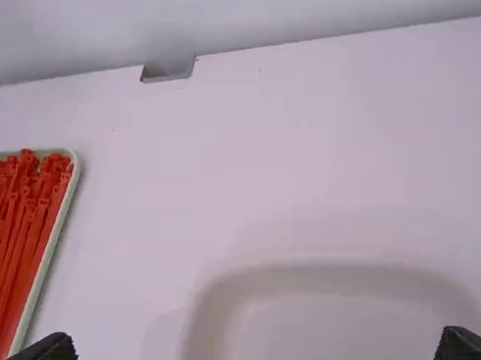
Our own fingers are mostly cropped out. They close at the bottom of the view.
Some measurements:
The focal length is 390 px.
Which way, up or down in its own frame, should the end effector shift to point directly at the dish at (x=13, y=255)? Down.
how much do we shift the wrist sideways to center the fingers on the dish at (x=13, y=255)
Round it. 23 cm to the left.
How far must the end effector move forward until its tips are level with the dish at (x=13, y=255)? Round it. 23 cm.
